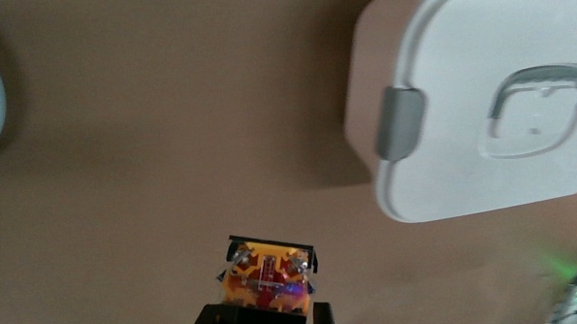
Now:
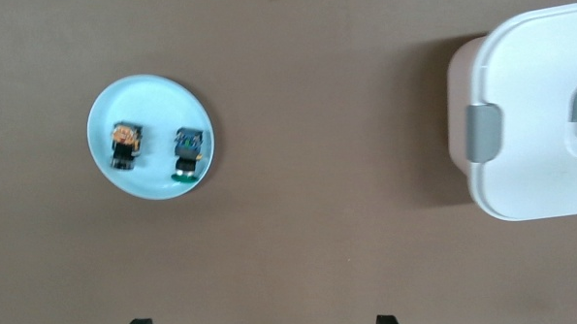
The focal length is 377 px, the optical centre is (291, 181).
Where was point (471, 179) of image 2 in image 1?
[378, 178]
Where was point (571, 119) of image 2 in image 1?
[491, 115]
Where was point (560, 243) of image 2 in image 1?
[432, 221]
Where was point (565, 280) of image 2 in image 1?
[429, 255]
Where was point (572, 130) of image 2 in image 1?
[488, 127]
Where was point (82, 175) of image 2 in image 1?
out of view
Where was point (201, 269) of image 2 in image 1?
[3, 273]
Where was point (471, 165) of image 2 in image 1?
[381, 161]
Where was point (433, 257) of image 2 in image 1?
[313, 241]
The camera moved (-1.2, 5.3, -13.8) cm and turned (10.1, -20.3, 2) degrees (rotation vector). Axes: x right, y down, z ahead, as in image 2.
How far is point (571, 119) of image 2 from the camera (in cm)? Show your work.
In image 1: (491, 115)
Lens distortion: small
With the camera's turn undone = (491, 115) rotated by (-10.1, 20.3, -2) degrees = (703, 161)
Shift in x = 703 − 571 = 132 px
Pixels from centre = 703 − 291 = 412 px
Depth = (focal length × move right − pixels from centre × move ahead) ÷ shift = (377 × (-1.2) − 412 × (-13.8)) ÷ 132 = (-452.4 − (-5685.6)) ÷ 132 = 5233.2 ÷ 132 = 39.6 cm
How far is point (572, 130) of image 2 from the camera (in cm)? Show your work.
In image 1: (488, 127)
Lens distortion: small
With the camera's turn undone = (488, 127) rotated by (-10.1, 20.3, -2) degrees = (701, 176)
Shift in x = 701 − 572 = 129 px
Pixels from centre = 701 − 291 = 410 px
Depth = (focal length × move right − pixels from centre × move ahead) ÷ shift = (377 × (-1.2) − 410 × (-13.8)) ÷ 129 = (-452.4 − (-5658)) ÷ 129 = 5205.6 ÷ 129 = 40.4 cm
